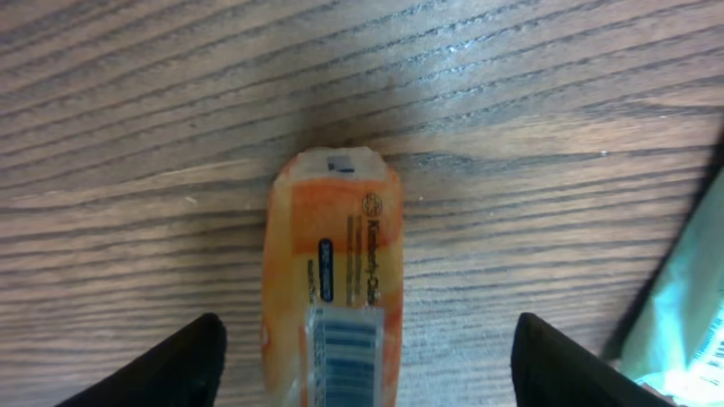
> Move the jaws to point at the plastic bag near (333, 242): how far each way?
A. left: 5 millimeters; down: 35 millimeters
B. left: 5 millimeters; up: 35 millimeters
B. left: 5 millimeters; up: 35 millimeters
